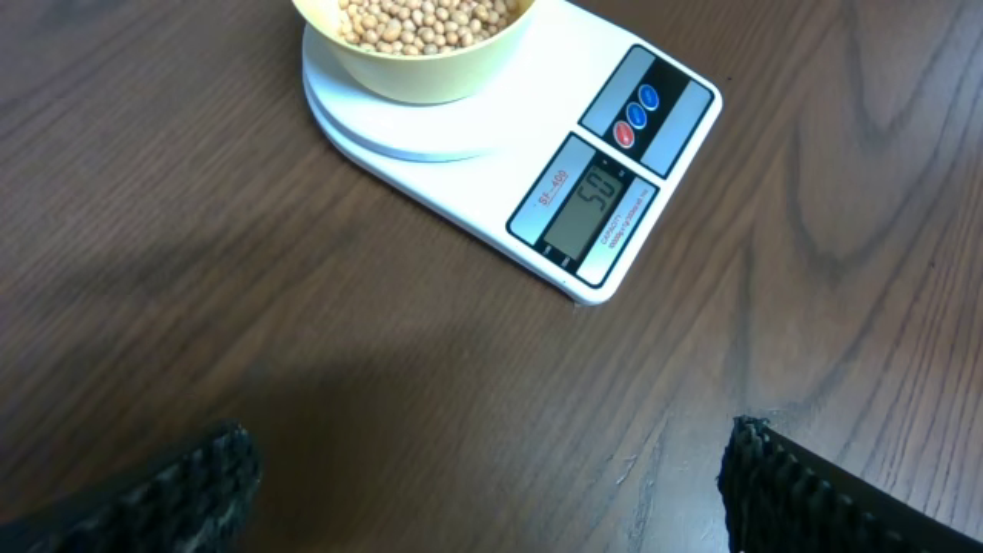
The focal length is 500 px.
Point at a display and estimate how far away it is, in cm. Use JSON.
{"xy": [592, 201], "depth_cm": 25.1}
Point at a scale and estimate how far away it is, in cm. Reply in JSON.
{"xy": [547, 160], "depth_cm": 25.4}
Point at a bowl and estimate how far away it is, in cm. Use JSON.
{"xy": [418, 79], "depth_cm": 21.6}
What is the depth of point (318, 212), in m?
0.266
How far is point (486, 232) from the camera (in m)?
0.242
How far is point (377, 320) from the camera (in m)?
0.246
